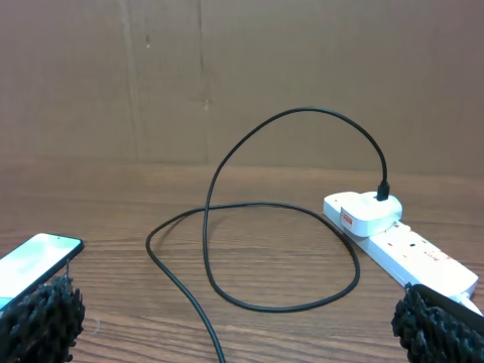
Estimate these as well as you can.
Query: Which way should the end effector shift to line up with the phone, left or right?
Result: left
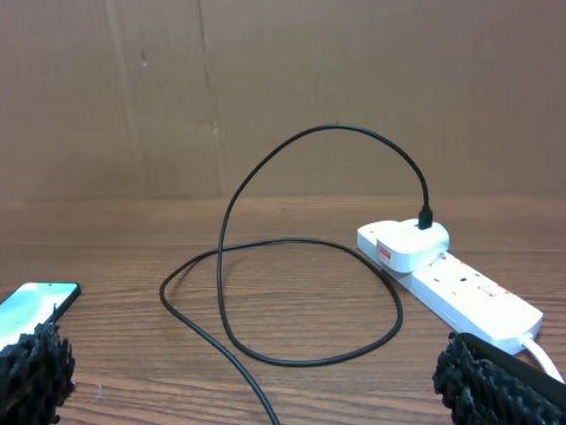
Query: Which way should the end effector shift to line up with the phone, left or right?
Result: left
